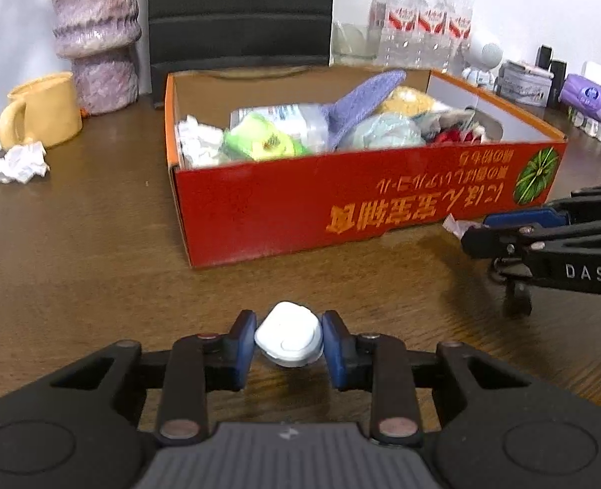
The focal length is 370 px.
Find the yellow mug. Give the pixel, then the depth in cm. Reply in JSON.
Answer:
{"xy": [43, 111], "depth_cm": 35.0}

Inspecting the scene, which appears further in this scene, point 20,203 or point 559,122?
point 559,122

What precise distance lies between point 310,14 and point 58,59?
429 millimetres

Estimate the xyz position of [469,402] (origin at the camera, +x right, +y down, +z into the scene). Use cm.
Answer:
(3.4, 3.2, 6.5)

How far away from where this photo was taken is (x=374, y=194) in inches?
9.03

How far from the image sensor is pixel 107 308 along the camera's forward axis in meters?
0.20

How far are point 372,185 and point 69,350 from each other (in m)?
0.20

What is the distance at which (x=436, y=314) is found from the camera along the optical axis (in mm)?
207

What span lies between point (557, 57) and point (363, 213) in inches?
34.59

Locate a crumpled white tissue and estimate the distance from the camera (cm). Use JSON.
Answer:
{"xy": [5, 166], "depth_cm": 30.4}

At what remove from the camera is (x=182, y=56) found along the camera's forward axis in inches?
17.59

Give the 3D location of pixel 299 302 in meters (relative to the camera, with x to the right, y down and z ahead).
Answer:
(-0.001, 0.033, 0.211)

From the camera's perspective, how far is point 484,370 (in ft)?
0.27

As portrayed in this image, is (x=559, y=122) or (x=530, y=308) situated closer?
(x=530, y=308)

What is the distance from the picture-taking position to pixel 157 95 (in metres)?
0.47

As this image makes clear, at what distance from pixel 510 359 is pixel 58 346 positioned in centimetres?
25.3

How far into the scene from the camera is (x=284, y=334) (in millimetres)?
149

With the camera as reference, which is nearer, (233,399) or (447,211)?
(233,399)

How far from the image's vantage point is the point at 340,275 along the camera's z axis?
23.0cm
